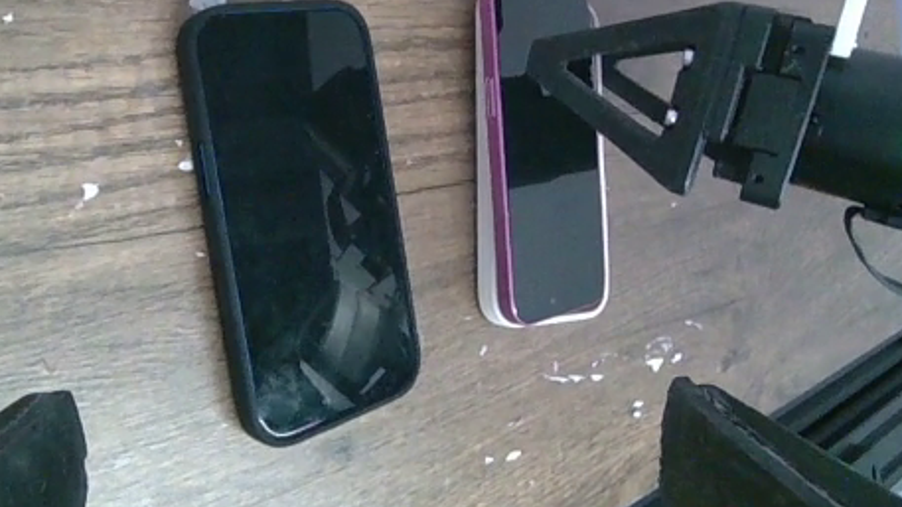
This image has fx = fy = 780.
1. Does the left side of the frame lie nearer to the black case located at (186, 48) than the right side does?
yes
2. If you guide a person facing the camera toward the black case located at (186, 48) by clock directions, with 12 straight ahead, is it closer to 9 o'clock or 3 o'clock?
3 o'clock
